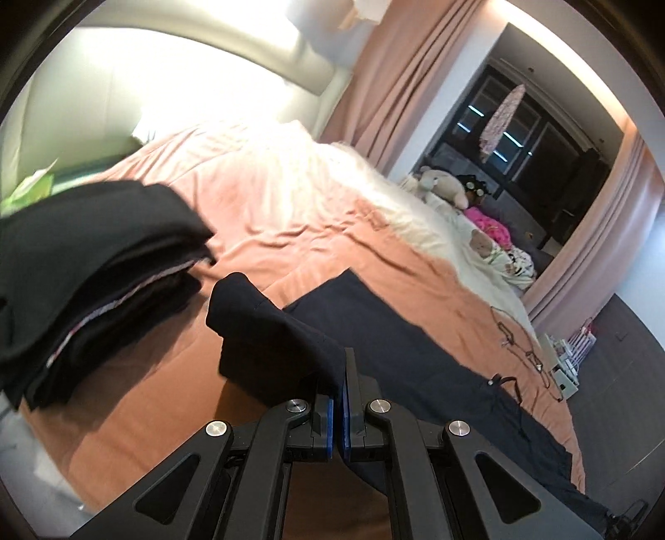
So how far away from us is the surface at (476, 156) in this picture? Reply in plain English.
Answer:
It's 1884mm away.
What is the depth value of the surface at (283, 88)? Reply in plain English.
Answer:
Depth: 880mm.
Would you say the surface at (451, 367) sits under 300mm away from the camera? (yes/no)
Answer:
no
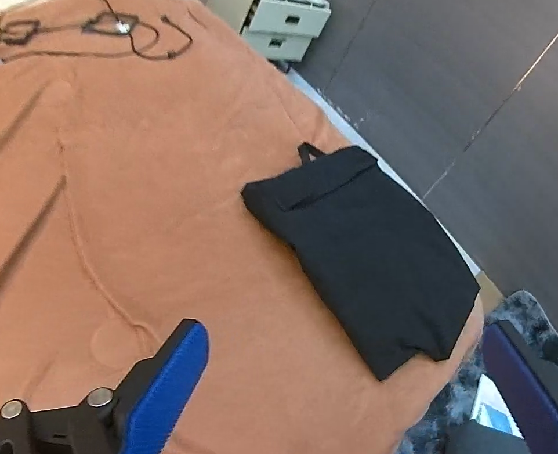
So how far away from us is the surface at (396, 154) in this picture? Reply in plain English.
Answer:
It's 1309mm away.
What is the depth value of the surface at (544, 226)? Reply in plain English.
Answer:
Depth: 922mm.
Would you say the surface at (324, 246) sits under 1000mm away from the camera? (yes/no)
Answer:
yes
